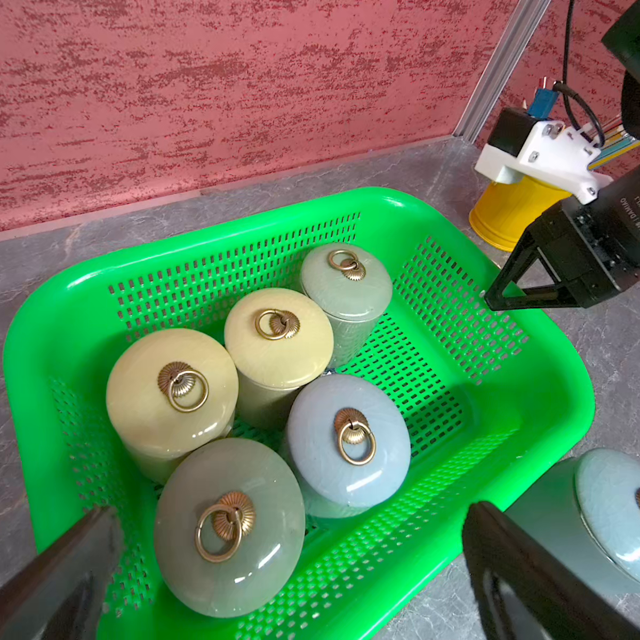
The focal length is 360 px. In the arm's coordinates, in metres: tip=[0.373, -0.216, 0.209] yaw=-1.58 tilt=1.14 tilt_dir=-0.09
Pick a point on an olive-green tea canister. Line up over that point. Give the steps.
Olive-green tea canister: pixel (229, 526)
Going straight down, the gripper lands at: (256, 565)
Error right in the image ≈ -0.015 m
Error up in the image ≈ 0.015 m
Image right, in the arm's axes = (cos(yaw), sin(yaw)) = (cos(-1.58), sin(-1.58)) = (-0.009, -1.000)
Image up, in the arm's axes = (-sin(yaw), cos(yaw)) = (1.000, -0.009)
Move = error right * image right + error up * image up = -0.015 * (-0.009, -1.000) + 0.015 * (1.000, -0.009) = (0.015, 0.015) m
Goal = tip + move = (0.373, -0.216) + (0.015, 0.015) = (0.388, -0.201) m
Length of the move = sqrt(0.015^2 + 0.015^2) = 0.021 m
Lined up already (within 0.02 m)? 0.021 >= 0.02, so no
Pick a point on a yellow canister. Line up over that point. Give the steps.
Yellow canister: pixel (170, 393)
Going straight down, the gripper lands at: (256, 565)
Error right in the image ≈ -0.058 m
Error up in the image ≈ 0.080 m
Image right, in the arm's axes = (cos(yaw), sin(yaw)) = (cos(-1.58), sin(-1.58)) = (-0.009, -1.000)
Image up, in the arm's axes = (-sin(yaw), cos(yaw)) = (1.000, -0.009)
Move = error right * image right + error up * image up = -0.058 * (-0.009, -1.000) + 0.080 * (1.000, -0.009) = (0.081, 0.057) m
Goal = tip + move = (0.373, -0.216) + (0.081, 0.057) = (0.454, -0.159) m
Length of the move = sqrt(0.081^2 + 0.057^2) = 0.099 m
Lined up already (within 0.02 m)? 0.099 >= 0.02, so no
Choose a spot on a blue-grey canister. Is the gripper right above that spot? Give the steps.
Blue-grey canister: pixel (348, 442)
Going straight down, the gripper lands at: (256, 565)
Error right in the image ≈ 0.052 m
Error up in the image ≈ 0.059 m
Image right, in the arm's axes = (cos(yaw), sin(yaw)) = (cos(-1.58), sin(-1.58)) = (-0.009, -1.000)
Image up, in the arm's axes = (-sin(yaw), cos(yaw)) = (1.000, -0.009)
Move = error right * image right + error up * image up = 0.052 * (-0.009, -1.000) + 0.059 * (1.000, -0.009) = (0.059, -0.053) m
Goal = tip + move = (0.373, -0.216) + (0.059, -0.053) = (0.432, -0.269) m
Length of the move = sqrt(0.059^2 + (-0.053)^2) = 0.079 m
Lined up (within 0.02 m)? 0.079 >= 0.02, so no
